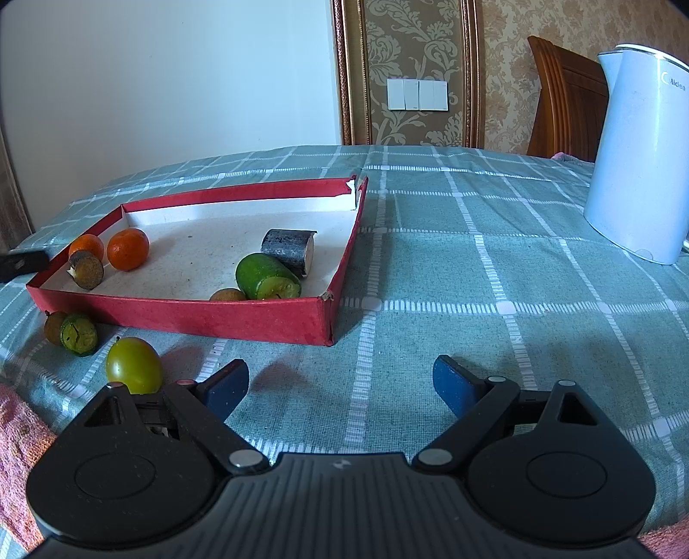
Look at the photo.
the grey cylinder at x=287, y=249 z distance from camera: 8.2 in.
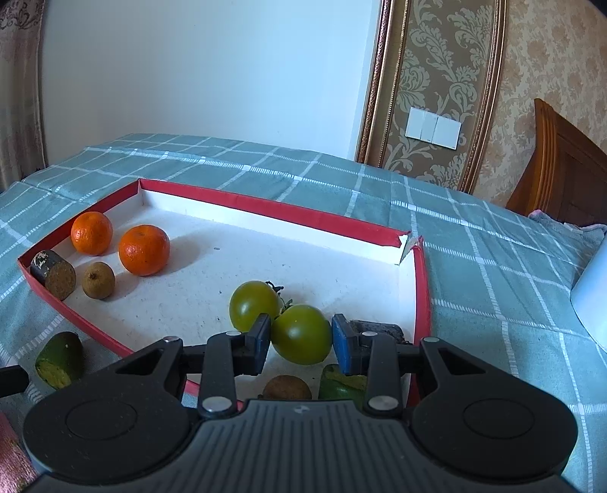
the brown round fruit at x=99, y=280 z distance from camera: 6.7 in.
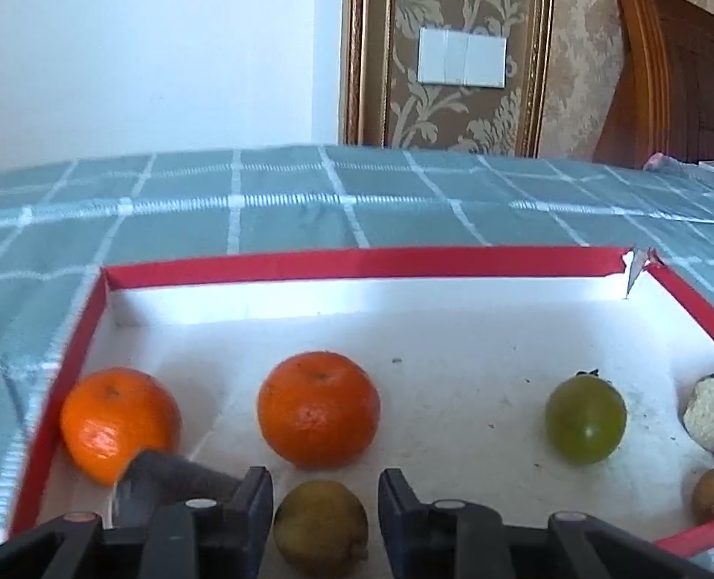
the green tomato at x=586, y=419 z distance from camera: 7.8 in.
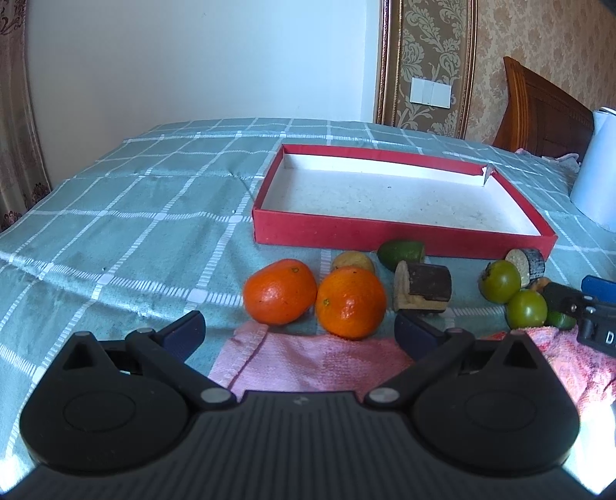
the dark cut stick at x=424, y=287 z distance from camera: 6.7 in.
